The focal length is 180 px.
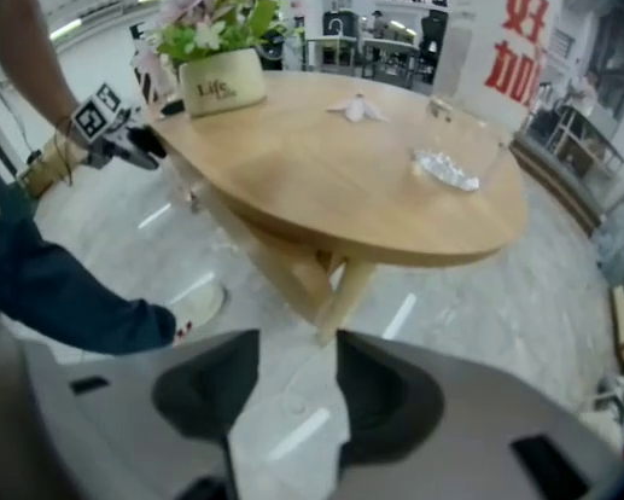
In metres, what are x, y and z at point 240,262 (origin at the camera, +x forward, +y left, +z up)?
(0.598, 0.247, -0.045)

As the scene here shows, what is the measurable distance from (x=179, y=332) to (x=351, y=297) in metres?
0.481

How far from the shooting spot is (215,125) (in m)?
0.169

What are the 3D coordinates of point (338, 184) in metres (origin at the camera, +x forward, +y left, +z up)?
(0.109, -0.017, 0.041)

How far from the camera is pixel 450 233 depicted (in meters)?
0.093

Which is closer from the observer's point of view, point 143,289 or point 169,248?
point 143,289

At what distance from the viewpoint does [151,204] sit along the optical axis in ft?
2.499

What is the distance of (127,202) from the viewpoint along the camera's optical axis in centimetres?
77.4

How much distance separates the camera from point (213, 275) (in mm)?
564

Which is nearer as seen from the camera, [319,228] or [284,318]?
[319,228]

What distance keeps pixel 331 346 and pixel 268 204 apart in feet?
1.563

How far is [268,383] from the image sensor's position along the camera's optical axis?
0.405m

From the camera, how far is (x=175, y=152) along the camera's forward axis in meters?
0.149

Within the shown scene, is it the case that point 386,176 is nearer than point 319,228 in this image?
No

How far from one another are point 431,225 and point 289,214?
81mm

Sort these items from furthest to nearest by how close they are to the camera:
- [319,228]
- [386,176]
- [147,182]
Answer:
1. [147,182]
2. [386,176]
3. [319,228]

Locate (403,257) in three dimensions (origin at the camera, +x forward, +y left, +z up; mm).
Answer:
(92, -49, -4)

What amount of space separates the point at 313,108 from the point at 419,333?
2.038 feet

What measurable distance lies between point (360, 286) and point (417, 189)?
0.151 meters

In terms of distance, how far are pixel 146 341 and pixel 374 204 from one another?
494 millimetres

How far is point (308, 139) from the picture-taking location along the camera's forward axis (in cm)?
14.1

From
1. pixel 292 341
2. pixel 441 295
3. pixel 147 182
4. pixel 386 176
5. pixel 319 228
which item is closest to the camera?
pixel 319 228

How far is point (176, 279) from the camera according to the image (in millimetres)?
546
